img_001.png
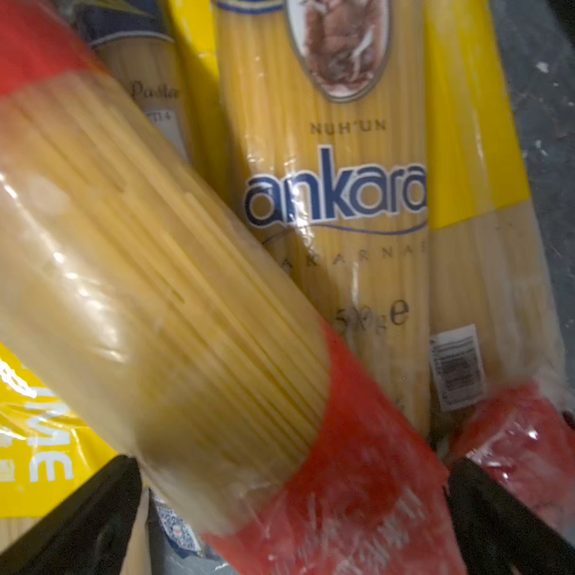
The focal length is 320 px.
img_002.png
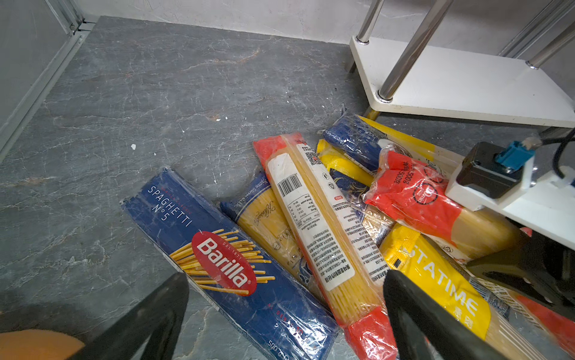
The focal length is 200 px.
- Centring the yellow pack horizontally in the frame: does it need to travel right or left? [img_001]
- right
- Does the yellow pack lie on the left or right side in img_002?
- right
